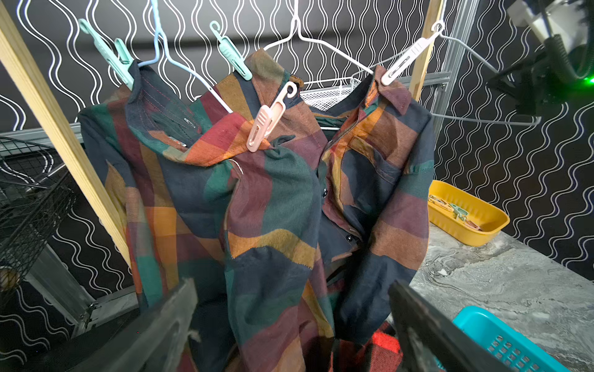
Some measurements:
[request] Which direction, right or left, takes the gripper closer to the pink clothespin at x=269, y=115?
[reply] Left.
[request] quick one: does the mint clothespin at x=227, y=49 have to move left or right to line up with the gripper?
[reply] Right.
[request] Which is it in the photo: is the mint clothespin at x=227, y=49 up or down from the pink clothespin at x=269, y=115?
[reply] Up.
